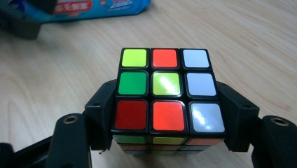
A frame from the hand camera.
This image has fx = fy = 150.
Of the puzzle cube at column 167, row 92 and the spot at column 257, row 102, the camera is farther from the spot at column 257, row 102.
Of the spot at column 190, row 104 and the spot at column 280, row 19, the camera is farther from the spot at column 280, row 19.
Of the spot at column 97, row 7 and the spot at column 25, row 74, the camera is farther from the spot at column 97, row 7.
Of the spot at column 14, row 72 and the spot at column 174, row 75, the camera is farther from the spot at column 14, row 72.
